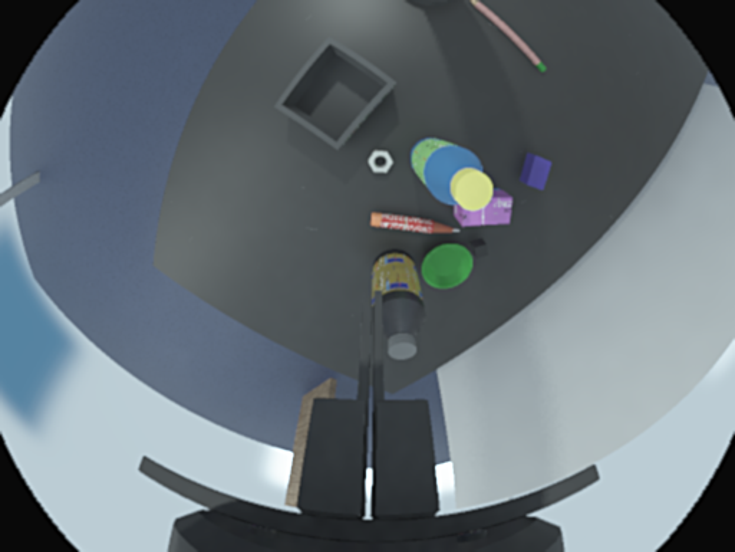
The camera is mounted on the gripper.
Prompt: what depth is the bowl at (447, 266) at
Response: 37.7 centimeters

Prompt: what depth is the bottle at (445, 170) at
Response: 17.9 centimeters

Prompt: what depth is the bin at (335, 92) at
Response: 23.8 centimeters

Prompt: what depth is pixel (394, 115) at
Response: 25.6 centimeters

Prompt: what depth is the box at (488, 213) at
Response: 28.5 centimeters

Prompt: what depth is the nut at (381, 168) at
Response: 28.5 centimeters

